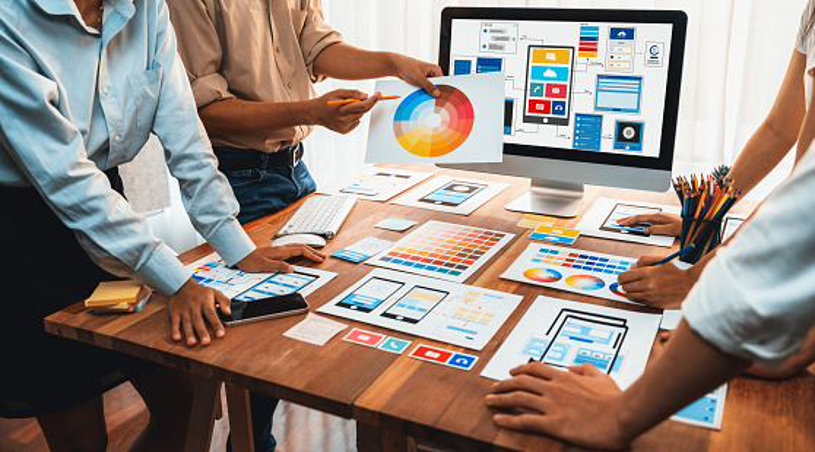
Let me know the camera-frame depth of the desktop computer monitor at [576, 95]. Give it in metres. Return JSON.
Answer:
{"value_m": 1.99}
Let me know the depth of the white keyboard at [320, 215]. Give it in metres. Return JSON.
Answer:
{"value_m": 2.00}
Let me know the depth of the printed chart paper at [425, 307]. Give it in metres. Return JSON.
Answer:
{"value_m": 1.62}
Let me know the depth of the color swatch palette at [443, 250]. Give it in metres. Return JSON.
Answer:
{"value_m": 1.85}
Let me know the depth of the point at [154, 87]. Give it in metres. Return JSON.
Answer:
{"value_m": 1.76}
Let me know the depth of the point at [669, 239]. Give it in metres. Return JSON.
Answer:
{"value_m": 1.91}
